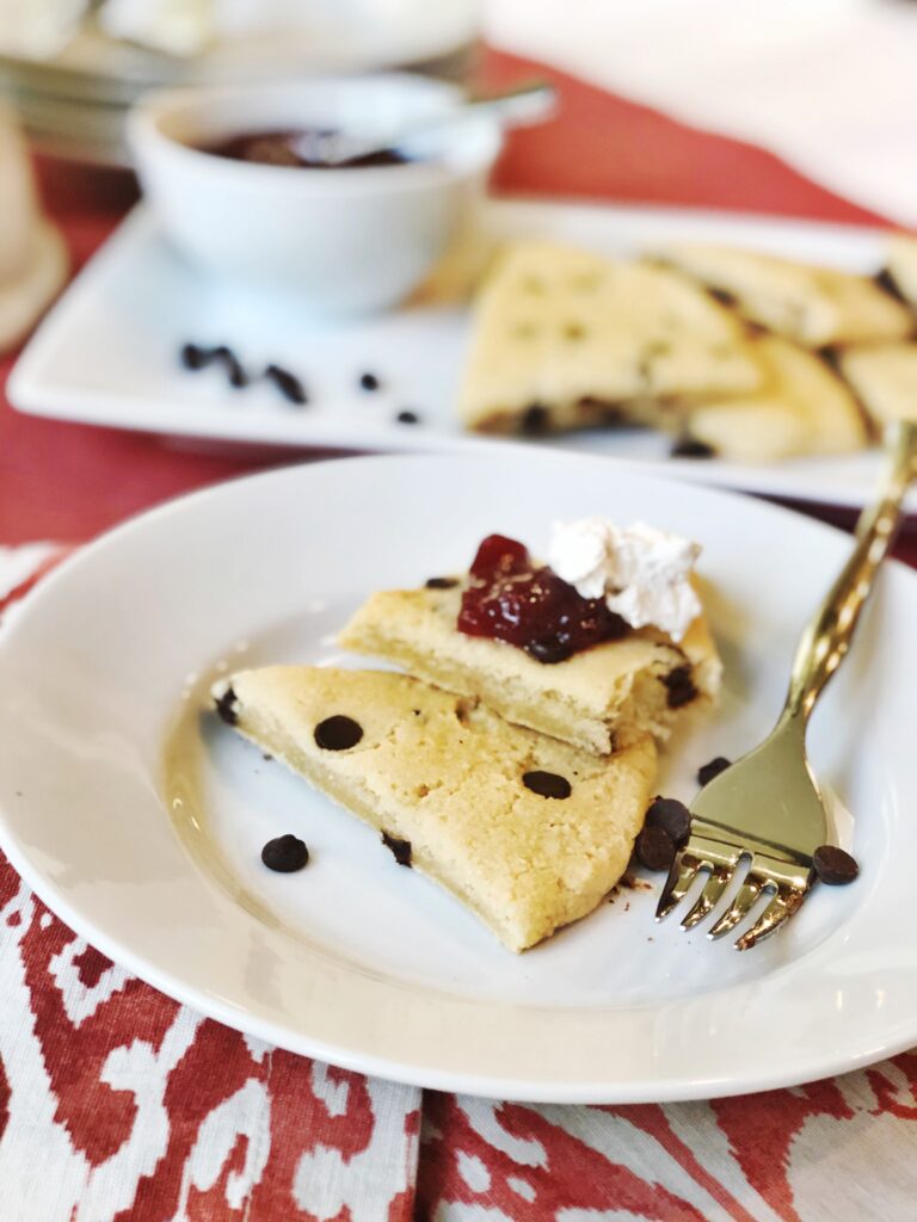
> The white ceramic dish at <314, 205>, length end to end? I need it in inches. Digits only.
4.0
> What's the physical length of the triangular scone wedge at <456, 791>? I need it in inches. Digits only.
3.6
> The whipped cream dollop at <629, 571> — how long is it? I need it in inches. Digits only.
1.4
